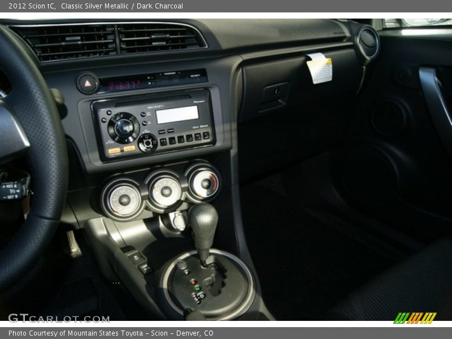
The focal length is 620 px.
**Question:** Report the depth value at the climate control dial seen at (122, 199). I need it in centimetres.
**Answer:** 107.8

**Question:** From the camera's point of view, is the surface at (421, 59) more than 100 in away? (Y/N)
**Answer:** N.

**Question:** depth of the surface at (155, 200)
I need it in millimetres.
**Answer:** 1110

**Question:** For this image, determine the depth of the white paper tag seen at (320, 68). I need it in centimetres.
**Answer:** 125.0

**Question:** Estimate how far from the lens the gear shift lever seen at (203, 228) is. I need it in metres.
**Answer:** 1.009

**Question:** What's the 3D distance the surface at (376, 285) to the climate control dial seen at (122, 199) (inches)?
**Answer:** 17.7

